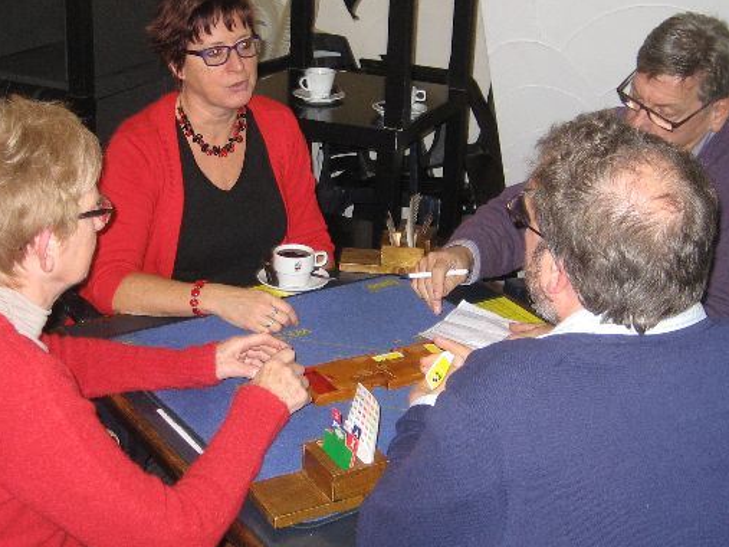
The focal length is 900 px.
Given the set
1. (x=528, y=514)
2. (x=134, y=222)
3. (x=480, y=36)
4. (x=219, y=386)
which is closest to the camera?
(x=528, y=514)

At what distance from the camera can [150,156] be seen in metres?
2.04

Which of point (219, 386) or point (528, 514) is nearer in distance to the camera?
point (528, 514)

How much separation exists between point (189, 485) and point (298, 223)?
3.81 ft

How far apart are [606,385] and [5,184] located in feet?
2.61

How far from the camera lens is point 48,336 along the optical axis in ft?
5.19

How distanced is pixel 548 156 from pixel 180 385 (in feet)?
2.35

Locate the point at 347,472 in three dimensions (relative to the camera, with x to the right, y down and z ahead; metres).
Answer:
(-0.02, 0.27, 1.25)

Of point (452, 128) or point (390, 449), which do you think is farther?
point (452, 128)

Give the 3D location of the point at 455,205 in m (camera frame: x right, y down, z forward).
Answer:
(0.31, -0.24, 3.13)

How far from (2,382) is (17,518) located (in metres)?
0.20

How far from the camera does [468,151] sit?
3.24 metres

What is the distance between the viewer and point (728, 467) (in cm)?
102

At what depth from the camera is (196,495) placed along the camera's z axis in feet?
3.96

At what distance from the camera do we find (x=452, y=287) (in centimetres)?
190

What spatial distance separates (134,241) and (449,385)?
3.64ft

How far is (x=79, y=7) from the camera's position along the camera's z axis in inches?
94.9

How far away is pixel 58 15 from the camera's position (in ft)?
8.79

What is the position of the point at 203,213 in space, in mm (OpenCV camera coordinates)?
(-380, -141, 2120)

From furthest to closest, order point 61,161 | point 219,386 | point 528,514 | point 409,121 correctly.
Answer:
point 409,121 > point 219,386 > point 61,161 > point 528,514

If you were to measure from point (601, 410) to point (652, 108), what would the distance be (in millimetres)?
1211

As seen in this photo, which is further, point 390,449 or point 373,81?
point 373,81

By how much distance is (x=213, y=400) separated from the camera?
4.88ft
